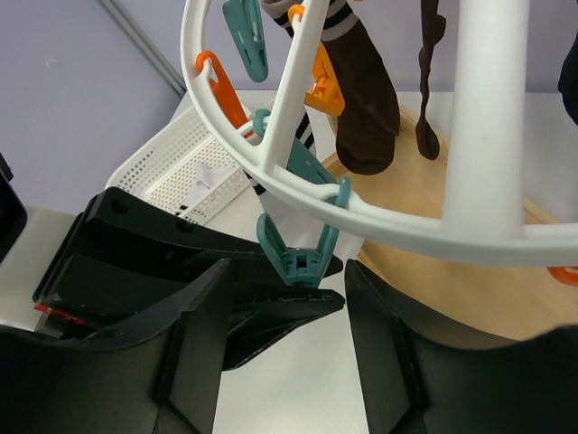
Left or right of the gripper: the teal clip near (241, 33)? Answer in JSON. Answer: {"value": "left"}
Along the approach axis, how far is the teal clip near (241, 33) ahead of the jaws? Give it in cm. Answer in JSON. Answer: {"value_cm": 16.9}
